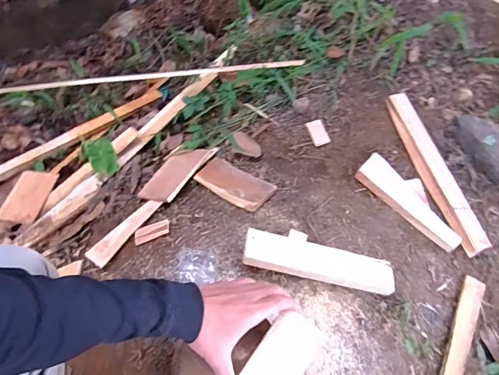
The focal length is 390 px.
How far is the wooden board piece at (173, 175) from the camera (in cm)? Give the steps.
Opposite edges: (138, 197), (217, 149)
Physical size ≈ 22.3 cm
Apparent size = √((217 − 138)² + (197 − 149)²) = 92 px
Depth = focal length × physical size ÷ apparent size = 390 × 22.3 ÷ 92 = 94.5 cm
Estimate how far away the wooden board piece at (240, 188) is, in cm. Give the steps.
Opposite edges: (201, 168), (266, 201)
Physical size ≈ 16.4 cm
Apparent size = √((266 − 201)² + (201 − 168)²) = 73 px
Depth = focal length × physical size ÷ apparent size = 390 × 16.4 ÷ 73 = 87.6 cm
